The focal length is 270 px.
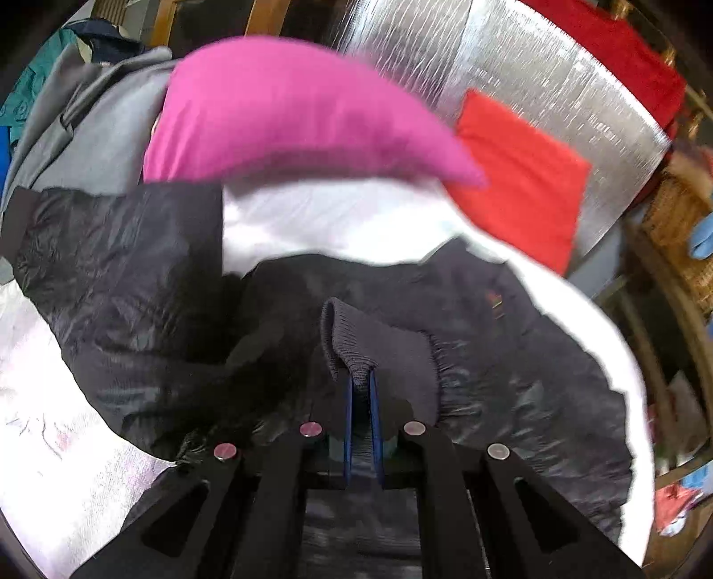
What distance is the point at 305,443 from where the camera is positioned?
68 mm

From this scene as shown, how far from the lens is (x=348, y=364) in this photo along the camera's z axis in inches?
5.00

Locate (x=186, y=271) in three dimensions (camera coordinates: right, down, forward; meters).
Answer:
(-0.102, -0.021, 0.140)

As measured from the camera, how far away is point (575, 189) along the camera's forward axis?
0.509m

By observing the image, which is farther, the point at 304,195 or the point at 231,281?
the point at 304,195

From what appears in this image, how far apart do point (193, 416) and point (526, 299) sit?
378 mm

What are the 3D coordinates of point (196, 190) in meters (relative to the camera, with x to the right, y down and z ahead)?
(-0.112, -0.080, 0.155)

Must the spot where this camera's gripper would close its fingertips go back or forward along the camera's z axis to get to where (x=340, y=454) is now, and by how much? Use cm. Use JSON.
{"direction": "back", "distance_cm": 6.2}

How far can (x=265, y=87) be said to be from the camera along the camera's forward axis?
175 millimetres

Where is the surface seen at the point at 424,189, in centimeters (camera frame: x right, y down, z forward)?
(9.8, -17.1, 36.9)

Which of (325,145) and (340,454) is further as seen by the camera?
(325,145)

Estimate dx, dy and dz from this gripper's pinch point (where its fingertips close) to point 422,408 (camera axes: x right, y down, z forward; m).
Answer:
(0.042, 0.031, 0.032)

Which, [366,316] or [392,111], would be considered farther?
[392,111]

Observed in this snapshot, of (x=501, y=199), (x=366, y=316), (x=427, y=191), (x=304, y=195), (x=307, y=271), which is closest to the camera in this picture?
(x=366, y=316)

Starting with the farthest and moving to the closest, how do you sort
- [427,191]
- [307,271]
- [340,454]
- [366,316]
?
[427,191] → [307,271] → [366,316] → [340,454]

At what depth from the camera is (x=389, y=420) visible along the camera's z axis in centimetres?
8.2

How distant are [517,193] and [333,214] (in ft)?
1.476

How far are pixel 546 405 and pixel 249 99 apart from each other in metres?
0.390

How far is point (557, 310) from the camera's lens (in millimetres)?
383

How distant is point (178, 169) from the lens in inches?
7.20

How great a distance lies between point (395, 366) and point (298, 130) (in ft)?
0.711

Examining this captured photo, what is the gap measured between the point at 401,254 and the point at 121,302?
29.7cm

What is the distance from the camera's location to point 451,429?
0.172 metres

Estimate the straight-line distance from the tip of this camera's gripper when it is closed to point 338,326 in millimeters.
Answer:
27

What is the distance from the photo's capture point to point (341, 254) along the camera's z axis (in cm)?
30.3

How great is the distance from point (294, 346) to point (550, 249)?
24.82 inches

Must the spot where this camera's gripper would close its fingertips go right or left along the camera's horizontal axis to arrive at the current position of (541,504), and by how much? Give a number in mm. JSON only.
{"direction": "right", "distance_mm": 45}
